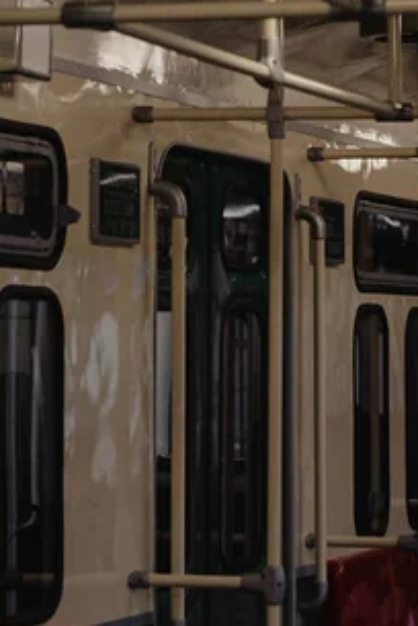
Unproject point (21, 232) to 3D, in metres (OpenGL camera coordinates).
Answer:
(-0.51, 0.22, -6.14)

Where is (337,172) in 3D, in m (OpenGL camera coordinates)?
(0.50, 0.54, -8.67)

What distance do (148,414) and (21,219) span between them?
3.23 feet

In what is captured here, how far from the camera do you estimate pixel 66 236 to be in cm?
643

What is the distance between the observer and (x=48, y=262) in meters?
6.30

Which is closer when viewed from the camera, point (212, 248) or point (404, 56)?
point (212, 248)

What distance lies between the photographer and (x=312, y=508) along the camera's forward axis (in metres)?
8.36

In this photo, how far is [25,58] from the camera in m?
5.97

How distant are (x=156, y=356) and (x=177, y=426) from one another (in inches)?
13.1

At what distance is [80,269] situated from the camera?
21.3 feet

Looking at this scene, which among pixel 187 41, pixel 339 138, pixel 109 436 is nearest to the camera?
pixel 187 41

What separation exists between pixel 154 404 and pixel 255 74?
1.40 meters

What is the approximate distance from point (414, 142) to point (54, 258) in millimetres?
3425

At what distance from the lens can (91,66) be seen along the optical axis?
6598mm

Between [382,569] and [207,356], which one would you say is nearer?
[207,356]

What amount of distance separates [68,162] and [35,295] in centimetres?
45

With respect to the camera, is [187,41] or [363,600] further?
[363,600]

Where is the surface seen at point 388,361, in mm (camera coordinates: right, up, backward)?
(747, -201, -9353)

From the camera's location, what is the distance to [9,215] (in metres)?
6.09

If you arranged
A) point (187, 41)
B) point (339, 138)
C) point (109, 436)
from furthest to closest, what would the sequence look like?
point (339, 138)
point (109, 436)
point (187, 41)

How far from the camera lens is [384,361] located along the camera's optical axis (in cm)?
931

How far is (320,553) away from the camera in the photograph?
7.79 metres

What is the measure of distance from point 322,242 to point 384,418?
1.55 meters
